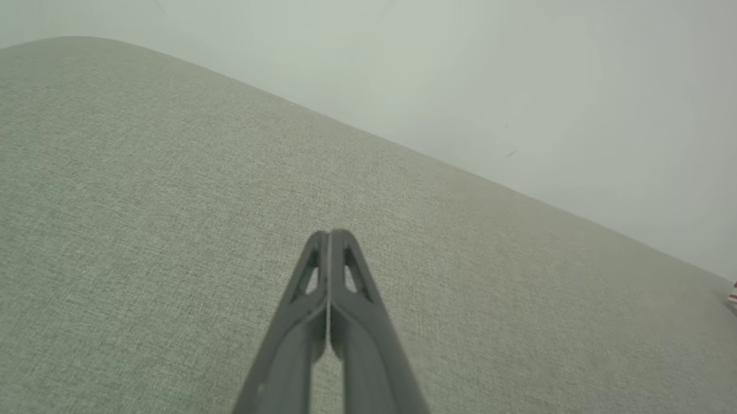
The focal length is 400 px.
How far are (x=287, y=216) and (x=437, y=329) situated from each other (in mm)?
119

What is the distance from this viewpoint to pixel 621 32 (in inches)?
22.67

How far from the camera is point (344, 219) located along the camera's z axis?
0.926ft

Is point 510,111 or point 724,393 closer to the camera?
point 724,393

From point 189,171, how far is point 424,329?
0.609 ft

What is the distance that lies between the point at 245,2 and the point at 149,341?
1.724 feet

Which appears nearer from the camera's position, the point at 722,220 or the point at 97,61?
the point at 97,61

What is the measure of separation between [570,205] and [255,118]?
57.8 cm

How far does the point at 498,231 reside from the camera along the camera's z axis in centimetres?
36.8

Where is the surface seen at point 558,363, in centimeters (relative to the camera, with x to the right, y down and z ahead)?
(12.0, 10.0, 25.6)

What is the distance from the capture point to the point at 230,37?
0.57 m

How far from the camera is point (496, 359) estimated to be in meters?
0.24

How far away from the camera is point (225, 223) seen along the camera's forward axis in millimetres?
233

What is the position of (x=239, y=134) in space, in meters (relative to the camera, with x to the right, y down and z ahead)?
(-0.109, -0.062, 0.327)

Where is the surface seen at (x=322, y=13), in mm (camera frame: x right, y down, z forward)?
(-65, -271, 559)

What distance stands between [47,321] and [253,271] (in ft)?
0.33

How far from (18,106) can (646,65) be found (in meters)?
0.74

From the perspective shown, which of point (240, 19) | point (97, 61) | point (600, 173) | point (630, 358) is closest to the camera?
point (630, 358)

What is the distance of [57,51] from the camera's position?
35.5 centimetres

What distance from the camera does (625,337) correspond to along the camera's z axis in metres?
0.31

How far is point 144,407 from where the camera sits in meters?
0.14

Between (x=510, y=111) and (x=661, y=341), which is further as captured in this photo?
(x=510, y=111)

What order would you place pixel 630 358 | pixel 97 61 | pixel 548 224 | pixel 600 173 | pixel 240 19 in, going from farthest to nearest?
1. pixel 600 173
2. pixel 240 19
3. pixel 548 224
4. pixel 97 61
5. pixel 630 358
